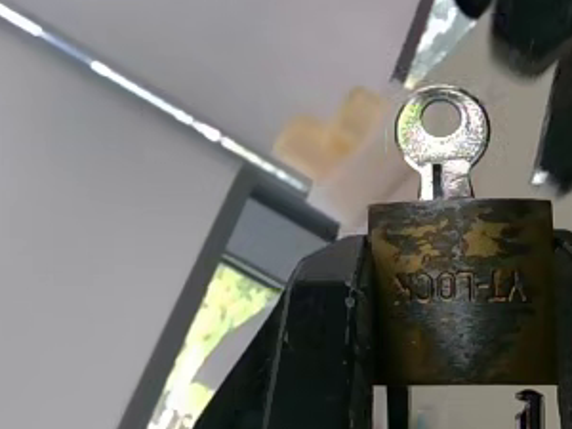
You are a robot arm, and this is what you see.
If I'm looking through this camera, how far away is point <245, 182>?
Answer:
Approx. 1056 mm
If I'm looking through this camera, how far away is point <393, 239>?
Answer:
Approx. 96 mm
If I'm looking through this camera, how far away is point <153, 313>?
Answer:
Approx. 928 mm
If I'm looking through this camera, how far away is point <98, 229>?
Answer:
Approx. 946 mm
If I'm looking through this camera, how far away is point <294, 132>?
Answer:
Approx. 704 mm
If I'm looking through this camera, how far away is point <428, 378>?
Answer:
Approx. 90 mm
